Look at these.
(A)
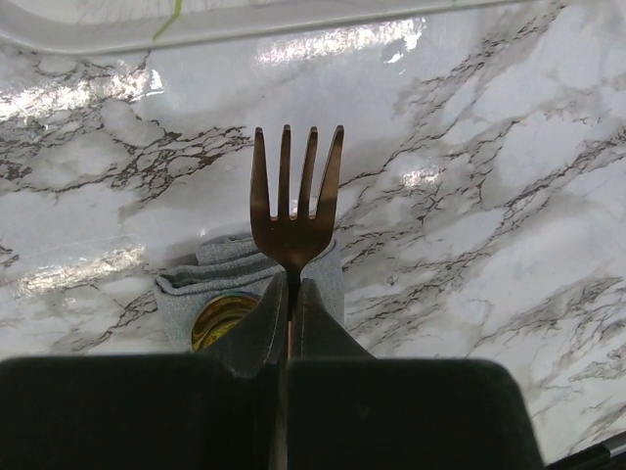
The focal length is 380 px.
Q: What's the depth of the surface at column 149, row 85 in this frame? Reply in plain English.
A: Roughly 163mm from the viewpoint.
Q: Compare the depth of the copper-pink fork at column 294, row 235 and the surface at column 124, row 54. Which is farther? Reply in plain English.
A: The surface at column 124, row 54 sits farther back.
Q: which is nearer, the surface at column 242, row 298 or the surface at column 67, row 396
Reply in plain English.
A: The surface at column 67, row 396, by the look of it.
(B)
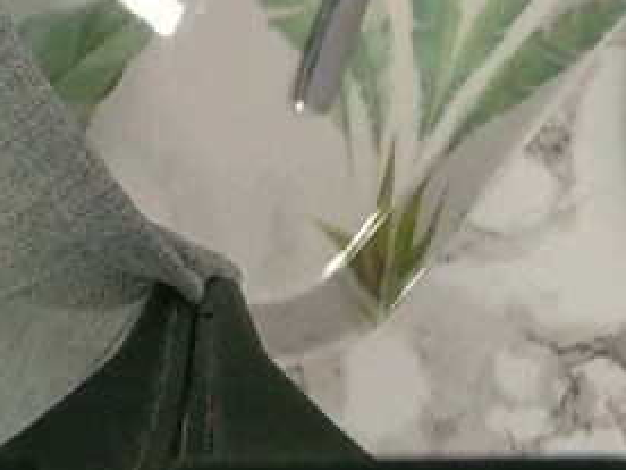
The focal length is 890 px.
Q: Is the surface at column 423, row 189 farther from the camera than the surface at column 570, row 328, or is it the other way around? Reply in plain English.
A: The more distant is the surface at column 570, row 328.
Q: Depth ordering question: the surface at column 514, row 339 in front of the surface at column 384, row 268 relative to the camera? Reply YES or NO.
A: NO
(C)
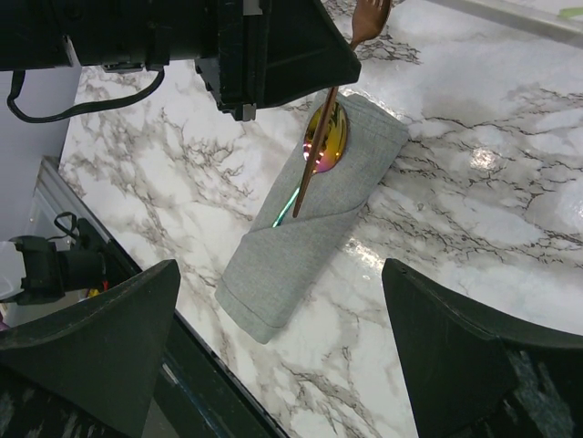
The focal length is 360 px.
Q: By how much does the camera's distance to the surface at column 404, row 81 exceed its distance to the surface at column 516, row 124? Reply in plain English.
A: Looks like 44mm.
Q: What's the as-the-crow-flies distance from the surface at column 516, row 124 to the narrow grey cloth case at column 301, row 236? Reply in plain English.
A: Approximately 188mm.
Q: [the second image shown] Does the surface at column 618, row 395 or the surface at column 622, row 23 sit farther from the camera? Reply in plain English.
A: The surface at column 618, row 395 is deeper.
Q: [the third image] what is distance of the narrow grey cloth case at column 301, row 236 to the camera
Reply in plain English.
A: Close to 325mm.
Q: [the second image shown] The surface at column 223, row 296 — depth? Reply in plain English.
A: It's roughly 135mm from the lens.
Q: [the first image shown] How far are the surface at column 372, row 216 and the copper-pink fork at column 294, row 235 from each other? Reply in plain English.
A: Straight line: 101mm.
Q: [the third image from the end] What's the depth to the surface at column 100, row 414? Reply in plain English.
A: It's roughly 31mm from the lens.
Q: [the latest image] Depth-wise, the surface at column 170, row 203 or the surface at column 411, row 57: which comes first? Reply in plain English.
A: It's the surface at column 411, row 57.
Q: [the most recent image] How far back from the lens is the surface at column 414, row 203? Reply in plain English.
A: 295mm, roughly.
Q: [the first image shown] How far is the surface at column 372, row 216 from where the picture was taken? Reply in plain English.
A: About 217mm.
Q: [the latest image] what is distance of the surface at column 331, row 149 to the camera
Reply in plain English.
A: I'd say 306mm.
